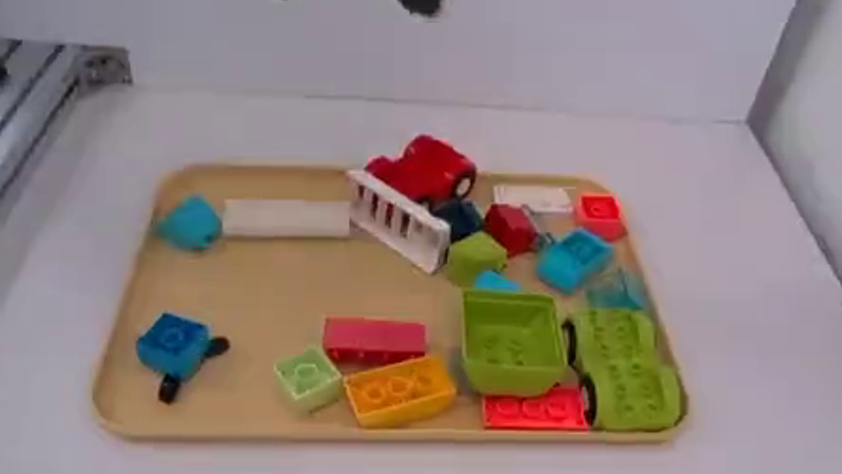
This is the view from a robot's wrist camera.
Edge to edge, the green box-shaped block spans 6.3 cm.
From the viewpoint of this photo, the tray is 44.2 cm away.
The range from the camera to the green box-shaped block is 48.8 cm.
